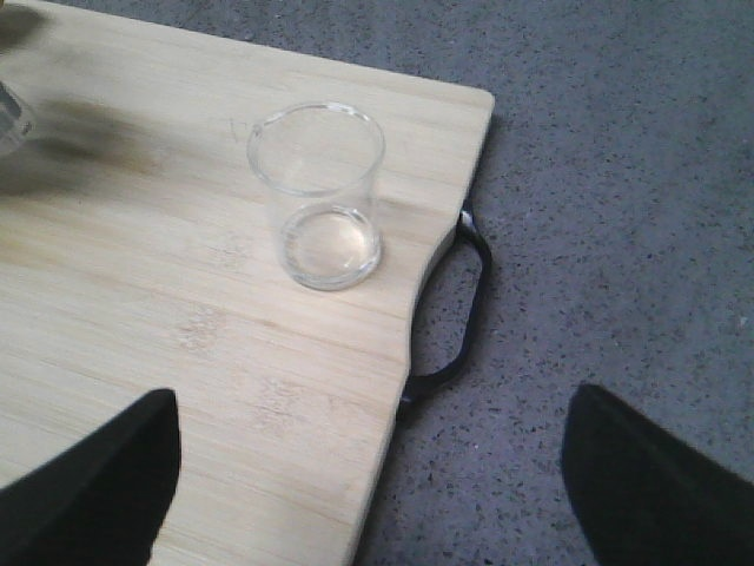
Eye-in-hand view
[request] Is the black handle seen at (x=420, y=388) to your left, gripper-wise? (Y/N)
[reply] N
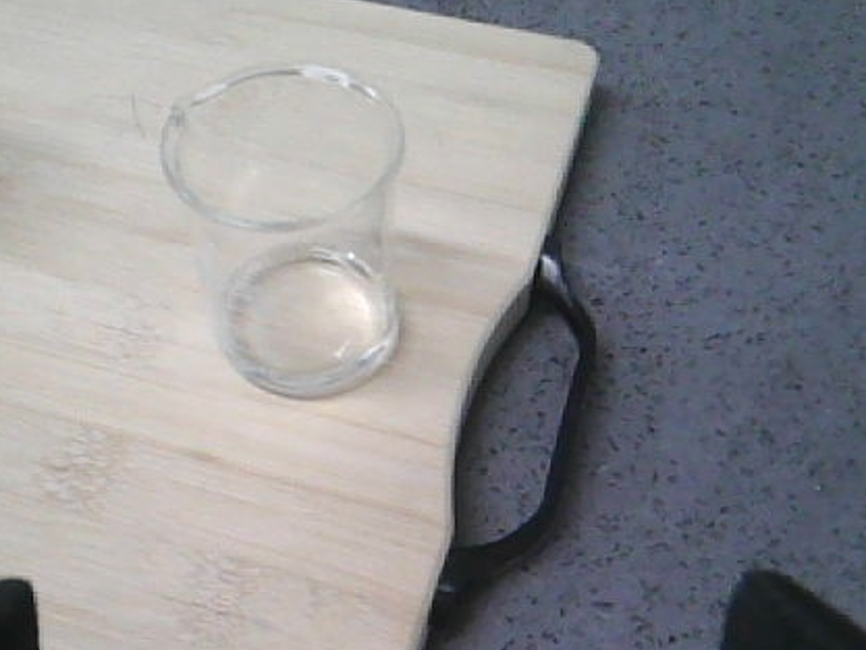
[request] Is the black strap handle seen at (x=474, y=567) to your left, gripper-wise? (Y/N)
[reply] N
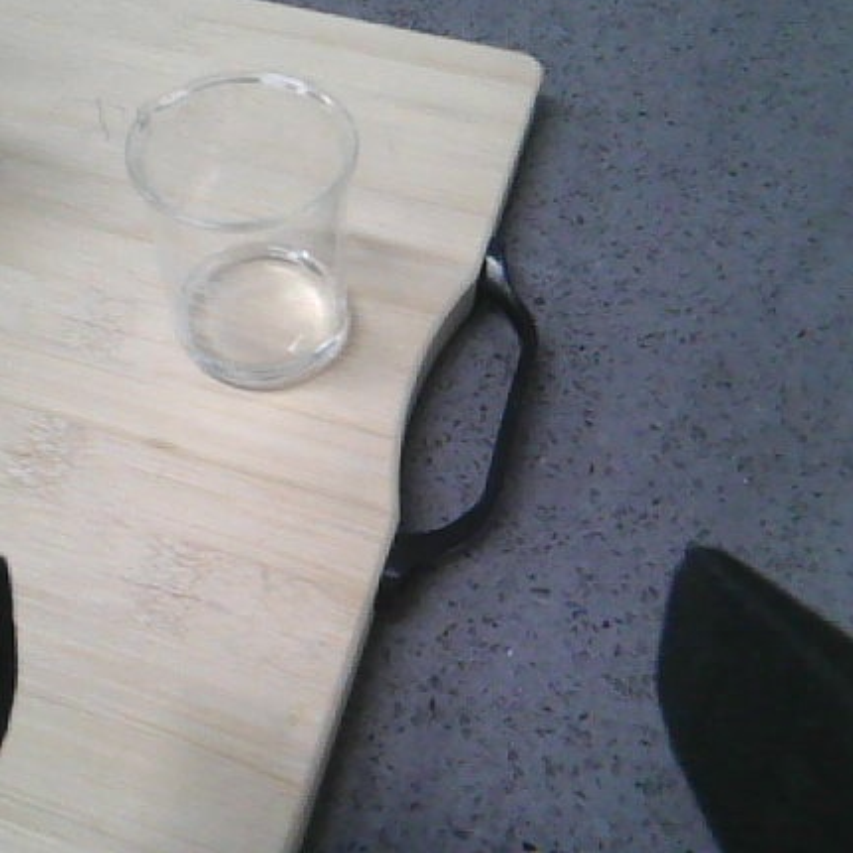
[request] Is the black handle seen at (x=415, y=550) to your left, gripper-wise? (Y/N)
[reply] N
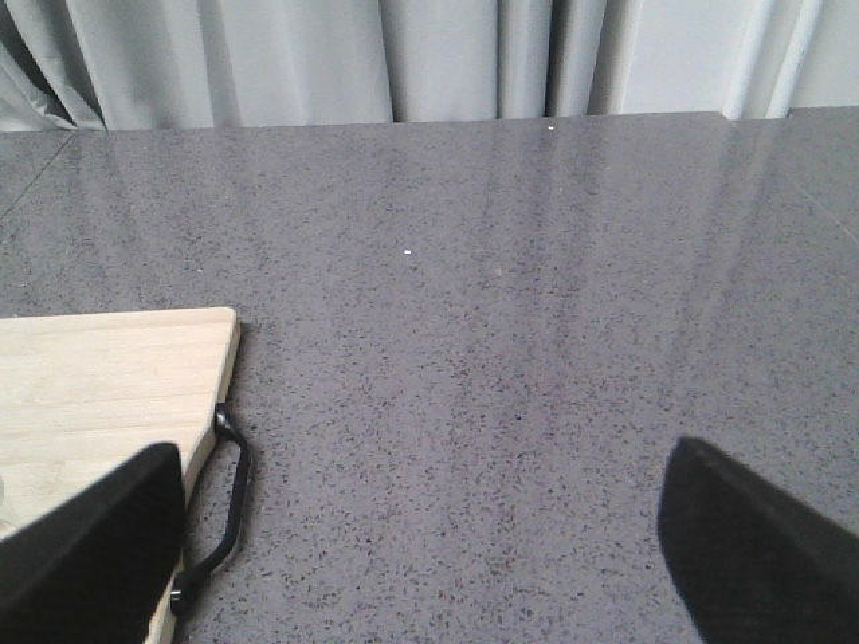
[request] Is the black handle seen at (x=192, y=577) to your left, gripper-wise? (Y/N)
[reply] Y
